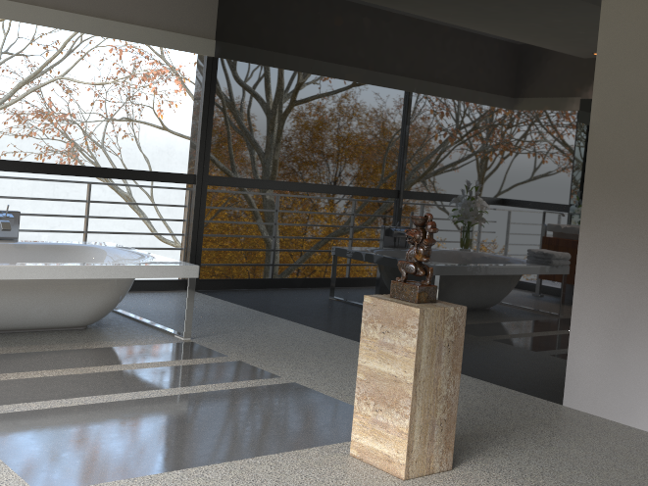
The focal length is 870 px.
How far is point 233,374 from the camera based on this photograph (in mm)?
5042

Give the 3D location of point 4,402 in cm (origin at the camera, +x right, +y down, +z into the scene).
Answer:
(-150, 75, 408)

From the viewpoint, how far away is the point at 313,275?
6.78m

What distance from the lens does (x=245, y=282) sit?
7462mm

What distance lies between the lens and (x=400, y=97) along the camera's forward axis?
609 cm

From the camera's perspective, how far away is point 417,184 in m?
5.96

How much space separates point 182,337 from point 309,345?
2.88ft

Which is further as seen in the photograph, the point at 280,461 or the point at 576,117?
the point at 576,117

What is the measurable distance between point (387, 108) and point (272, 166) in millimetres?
1395

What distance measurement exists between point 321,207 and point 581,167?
7.51 feet

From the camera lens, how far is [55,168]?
7099 mm

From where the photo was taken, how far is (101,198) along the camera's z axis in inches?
358

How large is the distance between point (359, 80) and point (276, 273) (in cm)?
175

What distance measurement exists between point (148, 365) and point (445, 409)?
2042 millimetres

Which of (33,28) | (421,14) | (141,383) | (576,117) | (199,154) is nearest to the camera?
(141,383)

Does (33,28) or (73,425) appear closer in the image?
(73,425)

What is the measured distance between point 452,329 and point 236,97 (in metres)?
4.48

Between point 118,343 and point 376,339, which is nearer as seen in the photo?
point 376,339

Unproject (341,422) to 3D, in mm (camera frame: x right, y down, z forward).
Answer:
(84, 872, 4295)

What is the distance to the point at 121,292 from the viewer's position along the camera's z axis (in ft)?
19.2

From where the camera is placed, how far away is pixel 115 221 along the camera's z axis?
30.4ft

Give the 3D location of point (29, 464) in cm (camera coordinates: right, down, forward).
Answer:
(-112, 84, 332)

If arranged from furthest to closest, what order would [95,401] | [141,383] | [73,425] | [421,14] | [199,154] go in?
[199,154]
[421,14]
[141,383]
[95,401]
[73,425]
